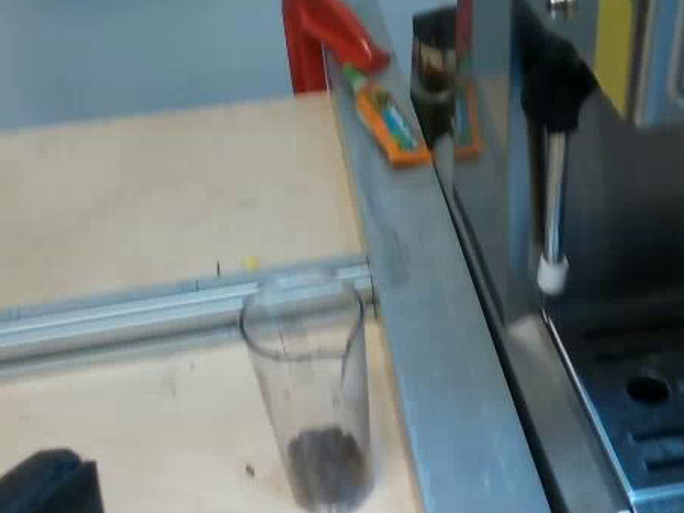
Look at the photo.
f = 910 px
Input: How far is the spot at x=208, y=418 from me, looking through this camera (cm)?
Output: Approximately 49.0cm
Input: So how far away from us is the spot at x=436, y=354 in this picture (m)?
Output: Approximately 0.437m
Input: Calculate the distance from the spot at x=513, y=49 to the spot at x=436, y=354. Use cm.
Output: Approximately 14.8cm
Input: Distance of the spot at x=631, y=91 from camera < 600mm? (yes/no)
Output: Yes
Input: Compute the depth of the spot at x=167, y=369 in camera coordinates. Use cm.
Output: Approximately 52.0cm
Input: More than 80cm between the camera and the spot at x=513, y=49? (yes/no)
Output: No
